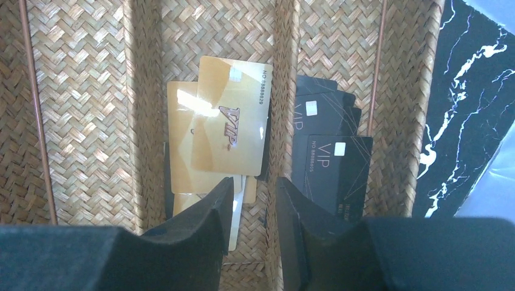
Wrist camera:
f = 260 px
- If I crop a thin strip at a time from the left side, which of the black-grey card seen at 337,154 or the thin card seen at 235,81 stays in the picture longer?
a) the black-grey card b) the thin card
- a
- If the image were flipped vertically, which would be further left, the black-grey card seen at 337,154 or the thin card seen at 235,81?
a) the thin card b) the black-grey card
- a
